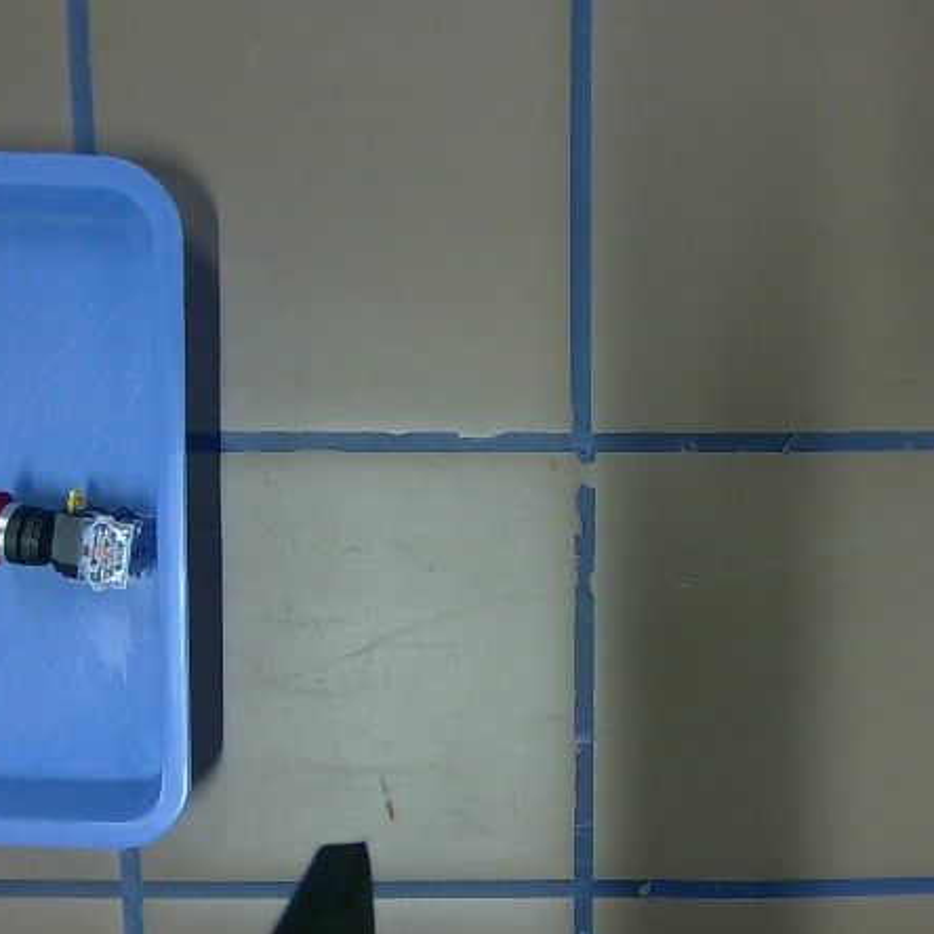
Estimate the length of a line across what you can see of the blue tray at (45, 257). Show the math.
Physical size ≈ 33.1 cm
Edge pixels: (48, 156), (48, 844)
Size in the image = 844 − 156 = 688 px
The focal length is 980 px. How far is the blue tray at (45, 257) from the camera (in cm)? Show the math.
Distance from the camera = focal length × physical size / size in the image = 980 × 33.1 / 688 = 47.1 cm
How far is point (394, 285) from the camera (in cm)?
48.2
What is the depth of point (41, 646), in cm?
50.1
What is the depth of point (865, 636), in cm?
50.8
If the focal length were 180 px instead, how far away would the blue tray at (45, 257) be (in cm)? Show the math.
Distance from the camera = focal length × physical size / size in the image = 180 × 33.1 / 688 = 8.7 cm
